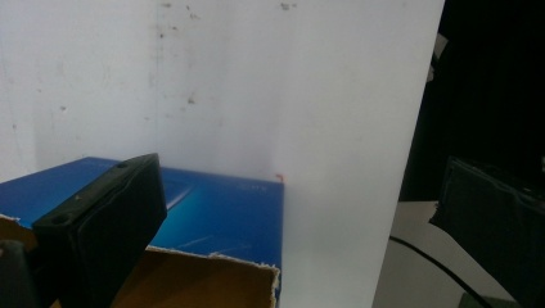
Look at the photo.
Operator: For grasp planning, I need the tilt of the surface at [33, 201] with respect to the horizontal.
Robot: Approximately 89 degrees
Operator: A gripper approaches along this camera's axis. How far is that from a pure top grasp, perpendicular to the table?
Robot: Approximately 14 degrees
